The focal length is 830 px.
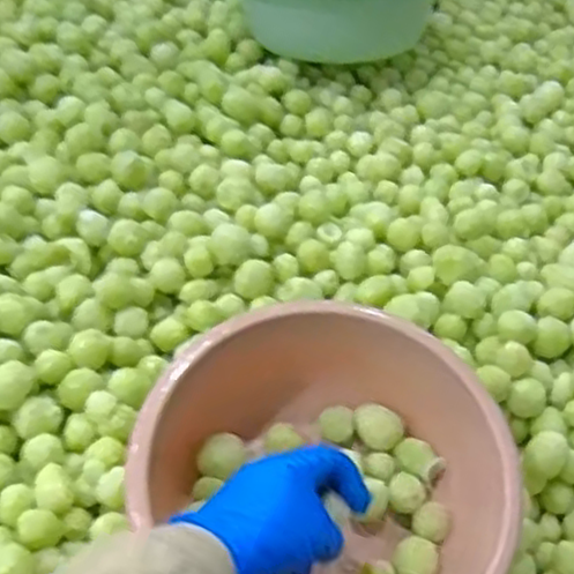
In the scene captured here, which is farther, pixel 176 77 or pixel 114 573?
pixel 176 77

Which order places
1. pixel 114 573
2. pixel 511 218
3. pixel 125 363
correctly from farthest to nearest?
pixel 511 218 > pixel 125 363 > pixel 114 573

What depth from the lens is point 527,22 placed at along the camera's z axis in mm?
1028

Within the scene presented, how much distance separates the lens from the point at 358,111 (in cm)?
87.7

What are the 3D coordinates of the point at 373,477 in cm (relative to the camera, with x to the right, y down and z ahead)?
(6.1, 13.3, 56.8)

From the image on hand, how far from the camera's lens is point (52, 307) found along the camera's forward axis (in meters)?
0.69

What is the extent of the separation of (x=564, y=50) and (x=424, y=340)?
0.60 m

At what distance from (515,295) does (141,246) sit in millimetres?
311

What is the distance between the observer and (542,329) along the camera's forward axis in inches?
25.56

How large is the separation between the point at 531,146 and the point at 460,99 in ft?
0.35

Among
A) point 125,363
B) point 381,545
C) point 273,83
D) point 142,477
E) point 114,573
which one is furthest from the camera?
point 273,83

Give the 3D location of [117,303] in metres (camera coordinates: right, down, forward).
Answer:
(-0.135, 0.014, 0.667)

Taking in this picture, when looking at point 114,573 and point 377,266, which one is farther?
point 377,266

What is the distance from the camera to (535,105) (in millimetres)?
920

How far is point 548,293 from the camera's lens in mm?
663

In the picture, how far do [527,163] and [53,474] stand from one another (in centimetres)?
55.1

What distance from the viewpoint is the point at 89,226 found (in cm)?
70.4

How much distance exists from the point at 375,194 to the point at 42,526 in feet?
1.44

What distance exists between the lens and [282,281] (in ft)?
2.28

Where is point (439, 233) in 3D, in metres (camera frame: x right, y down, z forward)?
(0.135, -0.047, 0.730)

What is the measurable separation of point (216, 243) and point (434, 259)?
0.19m

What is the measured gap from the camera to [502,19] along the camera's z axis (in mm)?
1038

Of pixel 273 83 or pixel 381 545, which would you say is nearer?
pixel 381 545
